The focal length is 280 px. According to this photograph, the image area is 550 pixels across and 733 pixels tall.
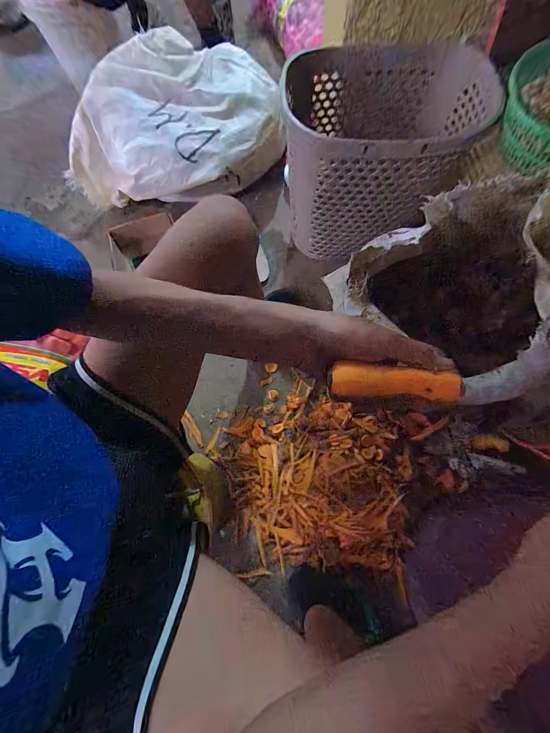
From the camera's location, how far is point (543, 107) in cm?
50.4

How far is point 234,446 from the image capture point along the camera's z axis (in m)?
0.751

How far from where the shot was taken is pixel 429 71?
66.3 centimetres

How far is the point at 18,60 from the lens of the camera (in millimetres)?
1308

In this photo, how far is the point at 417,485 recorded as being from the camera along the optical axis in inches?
27.38

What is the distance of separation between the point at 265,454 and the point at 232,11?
1.993 metres

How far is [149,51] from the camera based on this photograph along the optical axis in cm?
76.4

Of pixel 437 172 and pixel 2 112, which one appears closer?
pixel 437 172

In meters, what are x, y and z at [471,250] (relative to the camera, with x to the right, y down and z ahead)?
(0.393, -0.232, 0.556)

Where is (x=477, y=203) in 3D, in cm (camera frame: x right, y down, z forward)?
(37.2, -29.8, 51.0)

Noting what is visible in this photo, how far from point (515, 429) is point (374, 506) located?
1.161ft

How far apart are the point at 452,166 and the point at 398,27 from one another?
0.335m

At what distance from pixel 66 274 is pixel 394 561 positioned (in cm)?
79.6

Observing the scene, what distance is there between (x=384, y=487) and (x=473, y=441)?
0.243m

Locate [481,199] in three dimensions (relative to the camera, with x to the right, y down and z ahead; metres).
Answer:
(0.373, -0.302, 0.503)

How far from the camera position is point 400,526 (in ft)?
2.092

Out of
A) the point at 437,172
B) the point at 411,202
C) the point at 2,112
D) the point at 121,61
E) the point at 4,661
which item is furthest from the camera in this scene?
the point at 2,112

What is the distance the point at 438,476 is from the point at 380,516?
186 mm

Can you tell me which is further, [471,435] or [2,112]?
[2,112]

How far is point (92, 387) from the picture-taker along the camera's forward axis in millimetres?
340

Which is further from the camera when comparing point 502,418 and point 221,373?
point 221,373

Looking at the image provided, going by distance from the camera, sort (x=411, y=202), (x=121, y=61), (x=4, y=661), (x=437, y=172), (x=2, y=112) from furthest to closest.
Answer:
(x=2, y=112) > (x=121, y=61) > (x=411, y=202) > (x=437, y=172) > (x=4, y=661)

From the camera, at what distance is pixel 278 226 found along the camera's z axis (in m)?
0.967
